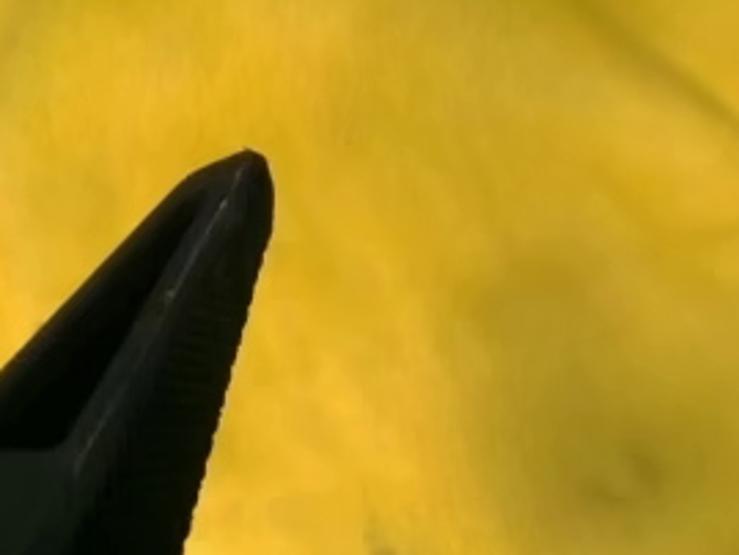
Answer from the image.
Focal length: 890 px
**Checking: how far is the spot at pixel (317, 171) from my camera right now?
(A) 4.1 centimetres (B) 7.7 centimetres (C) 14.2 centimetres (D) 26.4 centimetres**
(D)

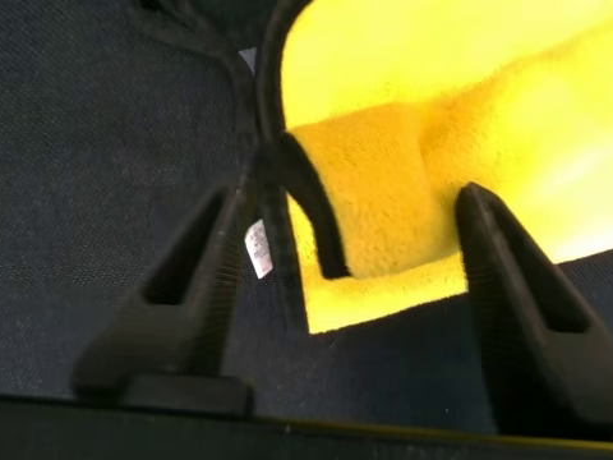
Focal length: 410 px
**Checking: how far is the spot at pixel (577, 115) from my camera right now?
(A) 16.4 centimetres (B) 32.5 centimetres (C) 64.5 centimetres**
(A)

